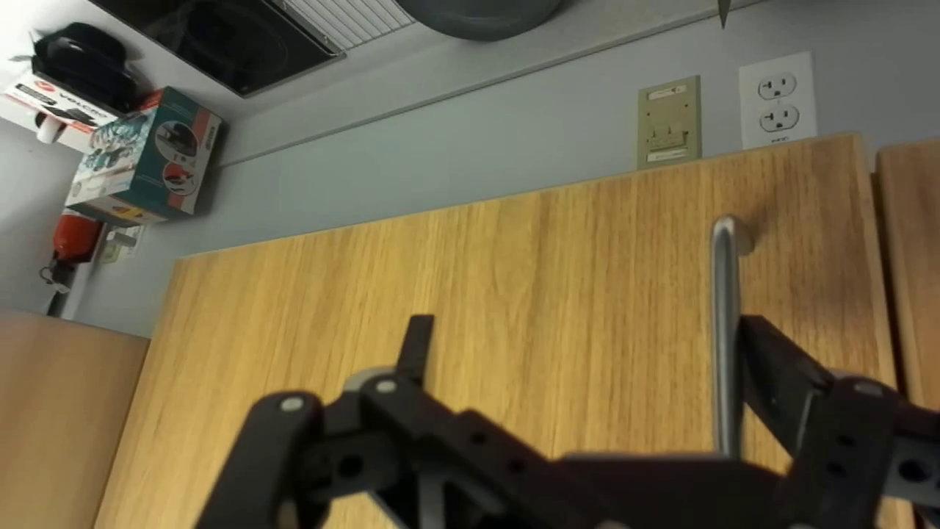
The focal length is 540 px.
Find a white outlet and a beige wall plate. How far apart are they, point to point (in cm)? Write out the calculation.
White outlet: at (778, 102), depth ~ 58.2 cm
Beige wall plate: at (669, 121), depth ~ 64.5 cm
Difference in the image plane ~ 9.4 cm
Depth difference = 64.5 - 58.2 = 6.3 cm
Straight-line distance = sqrt(difference in the image plane**2 + depth difference**2) = sqrt(9.4**2 + 6.3**2) = 11.3 cm
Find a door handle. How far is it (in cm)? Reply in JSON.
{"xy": [726, 345], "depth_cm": 15.9}
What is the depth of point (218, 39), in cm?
97.5
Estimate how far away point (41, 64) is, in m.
1.027
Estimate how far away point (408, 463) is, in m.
0.102
